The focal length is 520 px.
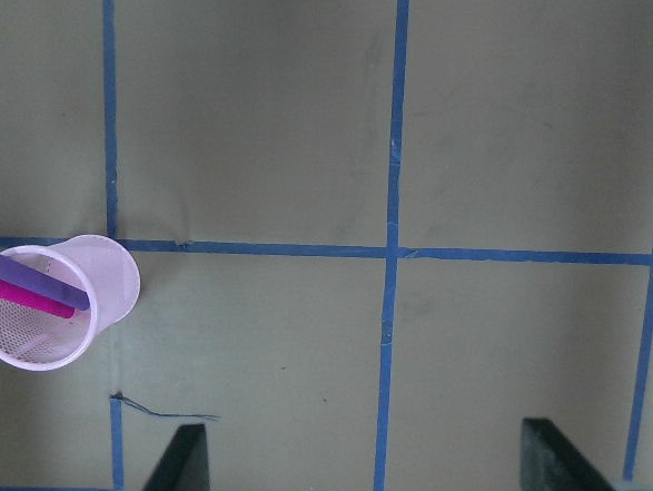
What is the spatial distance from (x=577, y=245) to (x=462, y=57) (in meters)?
0.194

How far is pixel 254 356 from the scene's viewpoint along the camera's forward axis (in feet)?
1.546

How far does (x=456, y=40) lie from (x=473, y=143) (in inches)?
3.39

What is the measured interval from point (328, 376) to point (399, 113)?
243 mm

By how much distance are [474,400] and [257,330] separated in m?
0.211

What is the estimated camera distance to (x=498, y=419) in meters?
0.484

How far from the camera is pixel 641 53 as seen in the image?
0.438m

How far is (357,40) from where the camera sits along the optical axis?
43.3 cm

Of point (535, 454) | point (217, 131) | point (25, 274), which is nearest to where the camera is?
point (535, 454)

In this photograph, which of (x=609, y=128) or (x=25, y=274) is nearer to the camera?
(x=25, y=274)

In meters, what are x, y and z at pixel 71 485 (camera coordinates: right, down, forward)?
(-0.242, 0.228, 0.487)

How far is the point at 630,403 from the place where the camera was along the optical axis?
0.484m

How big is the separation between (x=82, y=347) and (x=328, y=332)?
20.3 cm

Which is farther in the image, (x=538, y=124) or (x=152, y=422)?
(x=152, y=422)

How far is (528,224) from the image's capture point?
0.457 m

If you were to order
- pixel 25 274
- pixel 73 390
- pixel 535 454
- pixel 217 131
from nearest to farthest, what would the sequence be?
pixel 535 454 → pixel 25 274 → pixel 217 131 → pixel 73 390

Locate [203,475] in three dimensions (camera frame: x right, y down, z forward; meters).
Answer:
(-0.033, 0.062, 0.140)

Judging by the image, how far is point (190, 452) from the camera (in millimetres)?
128

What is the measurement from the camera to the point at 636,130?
0.447 meters

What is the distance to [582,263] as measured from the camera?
0.463m

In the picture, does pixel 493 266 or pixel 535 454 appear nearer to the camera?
pixel 535 454

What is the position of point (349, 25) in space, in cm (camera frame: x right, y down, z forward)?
(1.9, -18.3, 43.1)

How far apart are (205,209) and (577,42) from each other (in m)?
0.347
